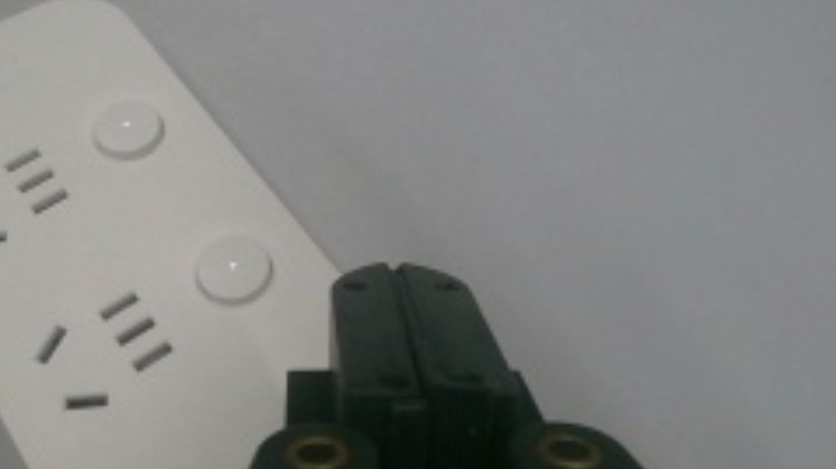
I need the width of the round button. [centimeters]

1.4

